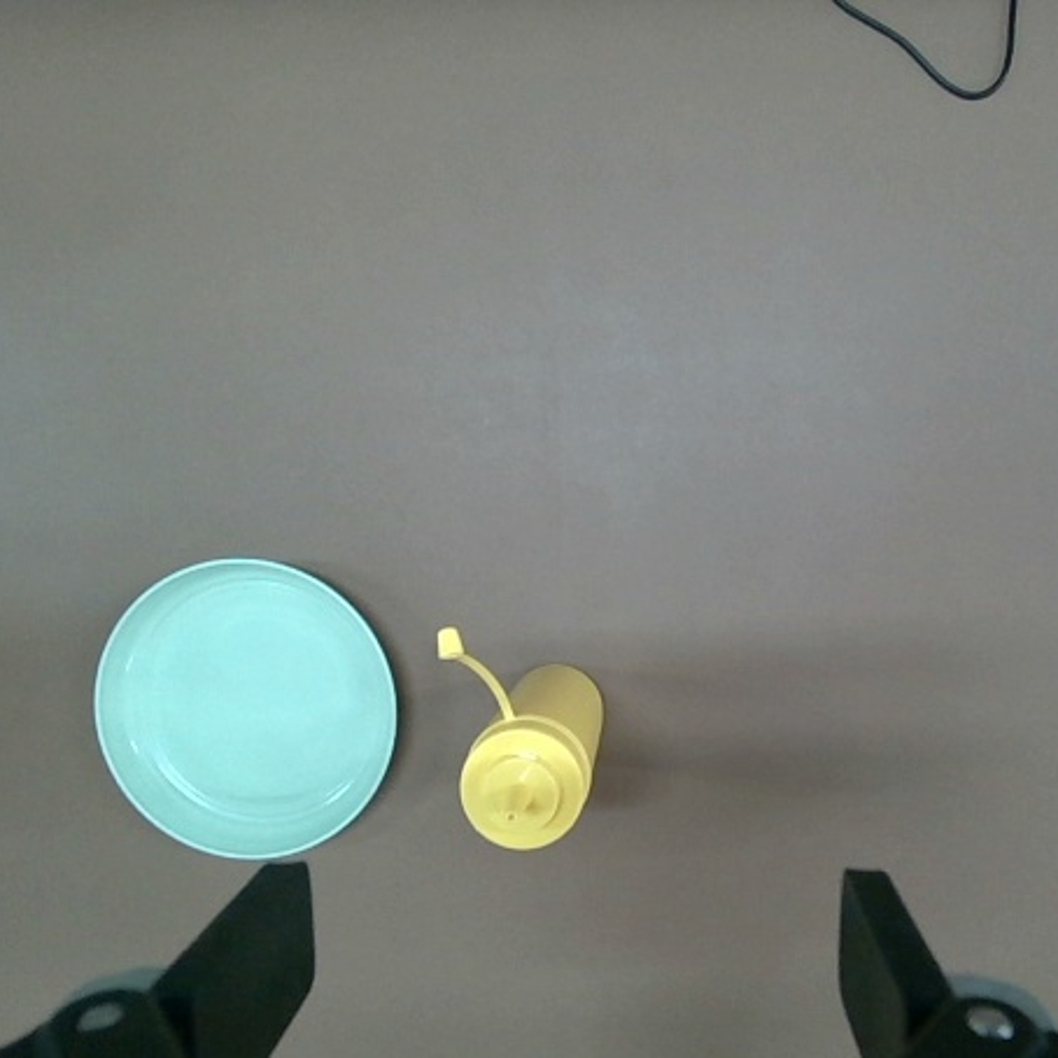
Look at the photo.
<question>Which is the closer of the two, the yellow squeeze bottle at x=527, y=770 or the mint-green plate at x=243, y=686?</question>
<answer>the yellow squeeze bottle</answer>
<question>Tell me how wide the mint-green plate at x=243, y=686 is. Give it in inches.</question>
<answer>approx. 7.7in</answer>
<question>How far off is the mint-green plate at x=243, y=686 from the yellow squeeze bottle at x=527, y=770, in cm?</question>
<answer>approx. 26.9cm</answer>
